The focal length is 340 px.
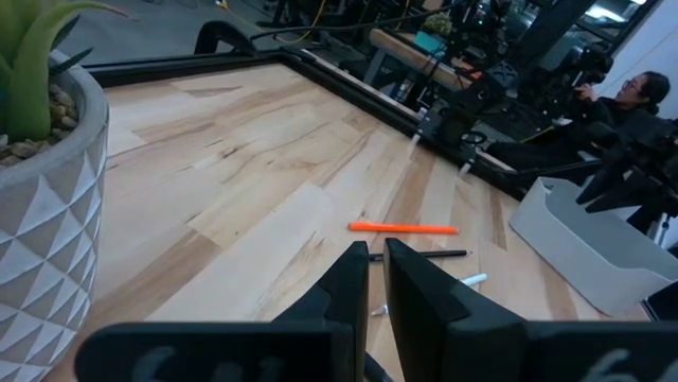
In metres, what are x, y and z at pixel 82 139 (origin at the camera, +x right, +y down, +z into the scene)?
(-0.085, -0.018, 0.110)

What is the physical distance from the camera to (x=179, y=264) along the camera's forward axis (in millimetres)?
234

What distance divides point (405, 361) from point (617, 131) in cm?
56.5

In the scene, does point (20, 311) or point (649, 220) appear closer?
point (20, 311)

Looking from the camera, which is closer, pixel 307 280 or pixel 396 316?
pixel 396 316

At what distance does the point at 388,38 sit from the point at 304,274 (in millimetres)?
1945

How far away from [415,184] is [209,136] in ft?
0.955

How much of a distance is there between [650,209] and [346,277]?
0.738 metres

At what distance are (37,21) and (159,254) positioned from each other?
16.8cm

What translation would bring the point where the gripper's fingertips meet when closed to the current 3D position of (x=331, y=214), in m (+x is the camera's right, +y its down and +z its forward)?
(-0.022, 0.002, 0.247)

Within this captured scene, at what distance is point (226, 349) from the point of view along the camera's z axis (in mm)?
35

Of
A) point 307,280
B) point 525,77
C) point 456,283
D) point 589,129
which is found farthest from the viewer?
point 525,77

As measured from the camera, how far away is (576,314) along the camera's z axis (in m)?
0.409

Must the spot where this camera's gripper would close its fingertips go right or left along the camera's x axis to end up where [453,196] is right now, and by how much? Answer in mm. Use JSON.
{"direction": "right", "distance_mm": 161}

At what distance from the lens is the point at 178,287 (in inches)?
8.71

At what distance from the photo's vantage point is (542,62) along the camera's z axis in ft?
1.878

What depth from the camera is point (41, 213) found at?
0.330 ft

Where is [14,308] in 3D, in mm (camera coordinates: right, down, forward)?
(-107, 37, 111)

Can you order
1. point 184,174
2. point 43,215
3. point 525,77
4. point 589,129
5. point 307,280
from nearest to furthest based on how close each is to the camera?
point 43,215
point 307,280
point 184,174
point 589,129
point 525,77

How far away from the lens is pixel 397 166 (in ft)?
1.736

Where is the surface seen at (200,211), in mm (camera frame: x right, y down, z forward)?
(-117, 14, 281)

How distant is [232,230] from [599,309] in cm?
46.4

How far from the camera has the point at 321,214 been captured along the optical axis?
1.147ft

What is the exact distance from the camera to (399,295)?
8.4 centimetres

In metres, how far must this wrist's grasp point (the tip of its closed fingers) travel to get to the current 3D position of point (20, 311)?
0.120

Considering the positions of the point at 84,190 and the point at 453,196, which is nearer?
the point at 84,190

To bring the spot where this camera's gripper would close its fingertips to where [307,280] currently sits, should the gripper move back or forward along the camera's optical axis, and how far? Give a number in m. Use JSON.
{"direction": "forward", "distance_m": 0.164}
